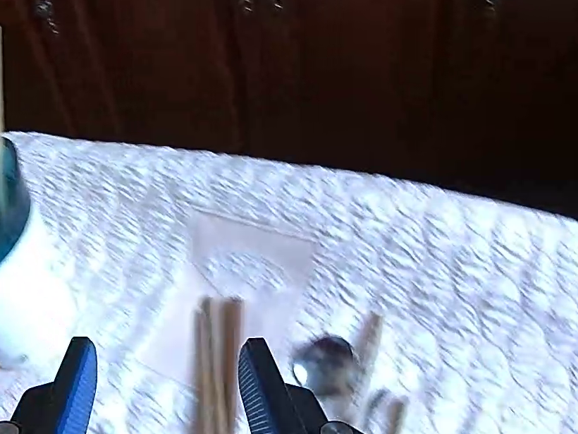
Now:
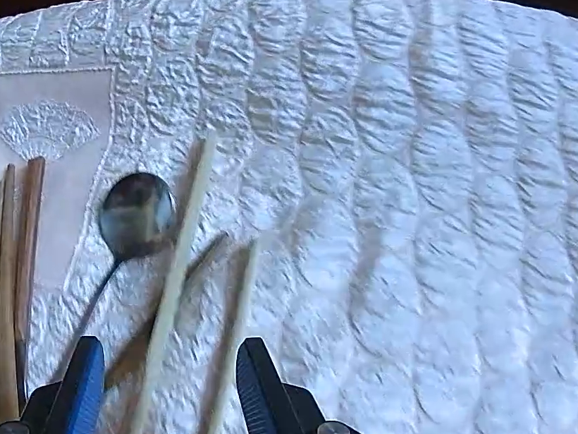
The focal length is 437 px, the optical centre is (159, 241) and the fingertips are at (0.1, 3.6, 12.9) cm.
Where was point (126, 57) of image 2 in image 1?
[326, 234]
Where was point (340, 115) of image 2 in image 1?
[471, 312]
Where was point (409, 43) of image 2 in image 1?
[524, 264]
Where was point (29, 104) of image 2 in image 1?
[232, 248]
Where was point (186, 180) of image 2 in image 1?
[361, 345]
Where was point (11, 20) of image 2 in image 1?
[217, 160]
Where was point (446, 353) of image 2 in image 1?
out of view
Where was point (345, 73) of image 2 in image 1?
[480, 282]
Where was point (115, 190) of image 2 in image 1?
[317, 347]
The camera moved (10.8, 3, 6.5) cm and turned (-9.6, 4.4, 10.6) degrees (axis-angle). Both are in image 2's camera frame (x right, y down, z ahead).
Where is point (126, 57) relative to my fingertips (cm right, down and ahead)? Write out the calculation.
Match in image 1: (326, 234)
Lens distortion: too large to triangulate
Estimated depth ~ 23.2 cm
Right of the camera ~ -1.9 cm
Down from the camera ~ -10.4 cm
From the fingertips = (right, down, depth) - fingertips = (-1.9, -10.4, 23.2) - (0.1, 3.6, 12.9) = (-2.0, -14.0, 10.3) cm
Between the fingers? no
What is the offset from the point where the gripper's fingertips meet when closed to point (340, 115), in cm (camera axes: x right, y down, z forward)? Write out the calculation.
Match in image 1: (471, 312)
Lens distortion: too large to triangulate
Estimated depth ~ 19.4 cm
Right of the camera ~ 8.8 cm
Down from the camera ~ -6.2 cm
From the fingertips = (right, down, depth) - fingertips = (8.8, -6.2, 19.4) - (0.1, 3.6, 12.9) = (8.7, -9.8, 6.5) cm
Between the fingers? no
